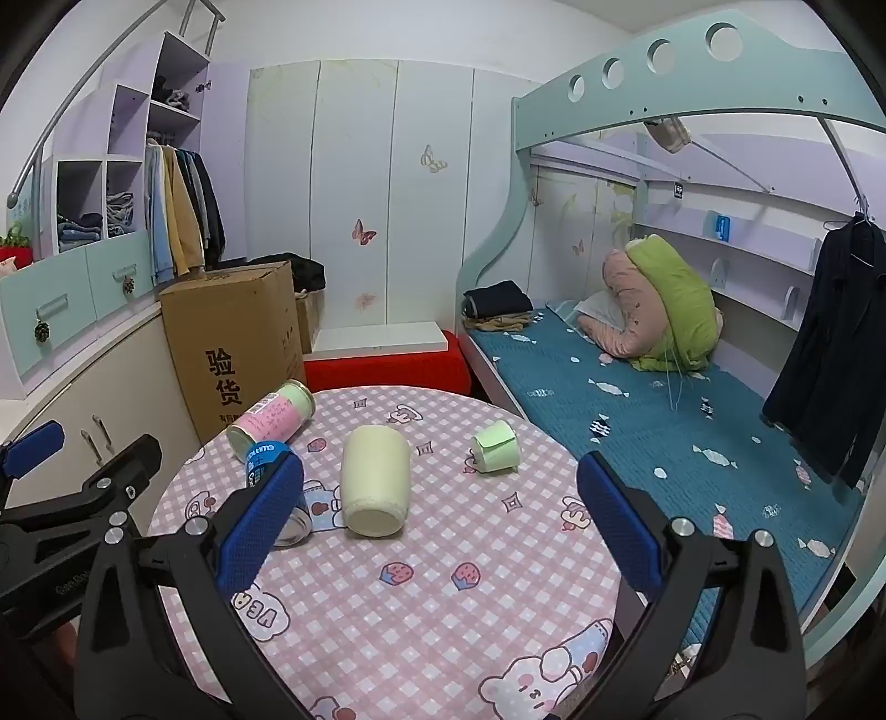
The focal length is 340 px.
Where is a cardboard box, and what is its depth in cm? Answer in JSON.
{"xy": [305, 301], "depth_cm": 138.3}
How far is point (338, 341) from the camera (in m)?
1.607
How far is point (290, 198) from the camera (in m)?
1.441
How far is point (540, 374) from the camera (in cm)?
126.7
